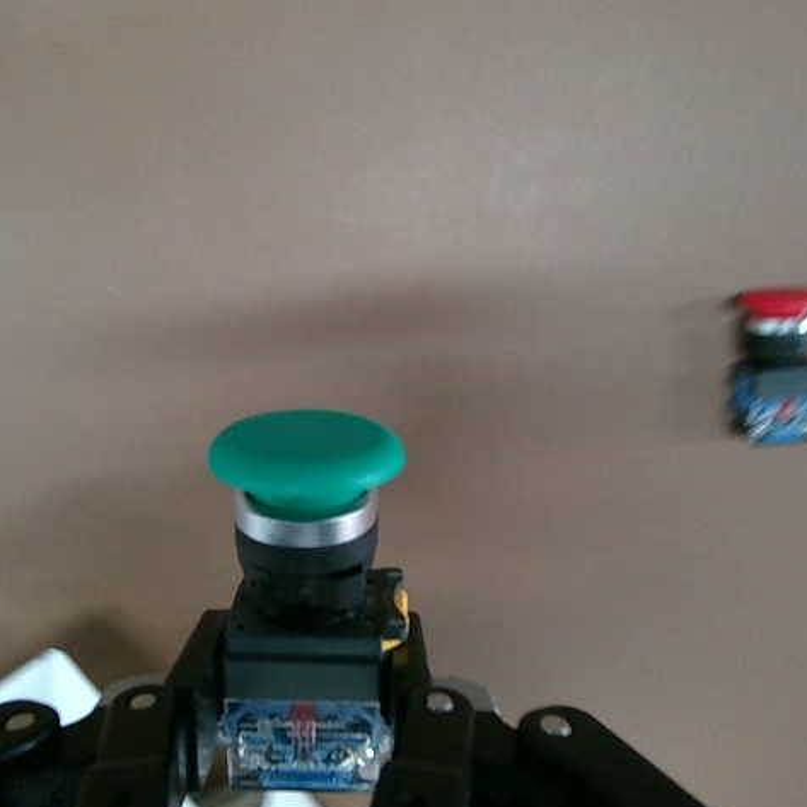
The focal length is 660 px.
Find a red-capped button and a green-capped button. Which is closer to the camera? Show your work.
Red-capped button: pixel (772, 302), depth: about 32.6 cm
Green-capped button: pixel (306, 461), depth: about 12.2 cm
Depths: 12.2 < 32.6
Closer to the camera: green-capped button
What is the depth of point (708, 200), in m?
0.341
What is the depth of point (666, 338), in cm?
36.0
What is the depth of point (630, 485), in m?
0.383
